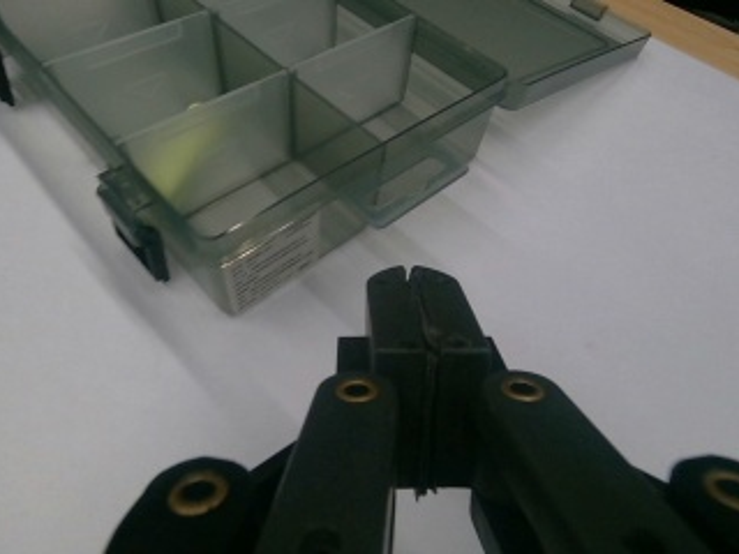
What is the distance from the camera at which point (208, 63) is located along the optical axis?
20.4cm

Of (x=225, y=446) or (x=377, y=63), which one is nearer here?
(x=225, y=446)

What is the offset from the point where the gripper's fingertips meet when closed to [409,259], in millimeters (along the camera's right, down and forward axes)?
(7, -15, 70)

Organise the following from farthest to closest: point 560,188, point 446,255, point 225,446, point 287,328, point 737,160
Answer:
1. point 737,160
2. point 560,188
3. point 446,255
4. point 287,328
5. point 225,446

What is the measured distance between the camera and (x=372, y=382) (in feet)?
0.24

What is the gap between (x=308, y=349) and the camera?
0.16 metres

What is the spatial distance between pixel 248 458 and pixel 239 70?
0.15 meters

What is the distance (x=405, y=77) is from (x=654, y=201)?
119 mm

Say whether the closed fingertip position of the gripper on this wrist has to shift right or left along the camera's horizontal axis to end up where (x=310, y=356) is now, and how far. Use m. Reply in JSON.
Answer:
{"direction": "left", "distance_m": 0.026}

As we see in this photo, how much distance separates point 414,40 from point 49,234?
158 millimetres

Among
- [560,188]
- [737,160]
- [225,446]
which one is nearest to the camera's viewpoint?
[225,446]

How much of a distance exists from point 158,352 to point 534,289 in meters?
0.13

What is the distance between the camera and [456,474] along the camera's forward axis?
82 millimetres

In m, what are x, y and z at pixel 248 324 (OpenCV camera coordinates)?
(-0.039, 0.015, 0.162)

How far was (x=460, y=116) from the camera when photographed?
0.573 feet

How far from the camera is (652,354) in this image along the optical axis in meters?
0.17

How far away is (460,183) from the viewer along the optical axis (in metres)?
0.21

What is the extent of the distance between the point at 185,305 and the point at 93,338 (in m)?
0.03

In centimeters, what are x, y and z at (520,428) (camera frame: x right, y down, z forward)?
(1.9, 1.9, 6.4)

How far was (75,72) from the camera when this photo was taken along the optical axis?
170mm

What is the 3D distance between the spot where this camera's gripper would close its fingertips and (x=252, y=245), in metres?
0.05

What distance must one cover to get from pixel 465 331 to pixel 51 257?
6.00 inches

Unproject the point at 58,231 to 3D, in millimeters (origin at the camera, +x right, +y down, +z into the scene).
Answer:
(-110, -16, 176)

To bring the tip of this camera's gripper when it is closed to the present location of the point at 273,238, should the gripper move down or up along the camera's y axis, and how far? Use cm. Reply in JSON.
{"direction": "up", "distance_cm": 2.0}

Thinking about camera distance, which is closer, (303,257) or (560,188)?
(303,257)

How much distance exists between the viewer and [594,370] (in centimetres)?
16.4
